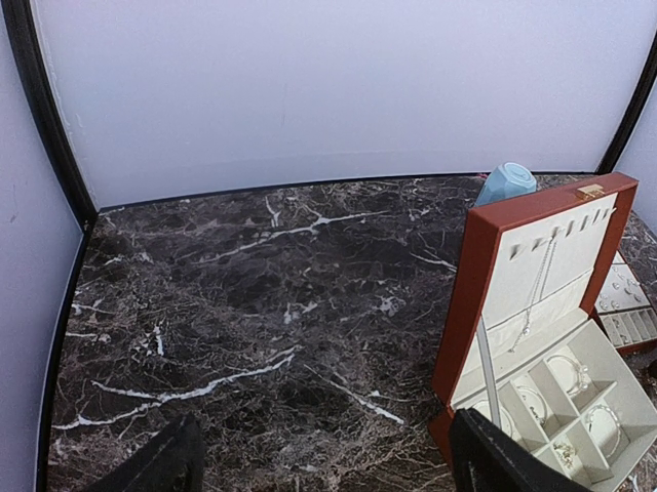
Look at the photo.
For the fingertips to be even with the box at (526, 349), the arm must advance 171 millimeters.
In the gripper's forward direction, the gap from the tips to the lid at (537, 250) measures 153 millimeters.
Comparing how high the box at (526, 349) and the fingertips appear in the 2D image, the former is higher.
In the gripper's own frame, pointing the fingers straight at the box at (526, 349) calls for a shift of 202 millimeters to the right and 127 millimeters down.
